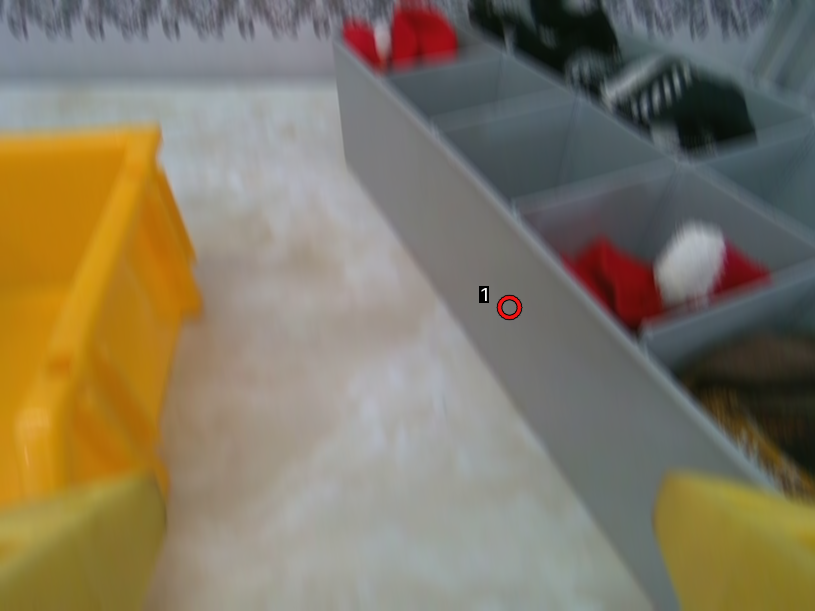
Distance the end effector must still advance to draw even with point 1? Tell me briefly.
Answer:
93 millimeters forward.
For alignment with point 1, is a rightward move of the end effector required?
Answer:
yes
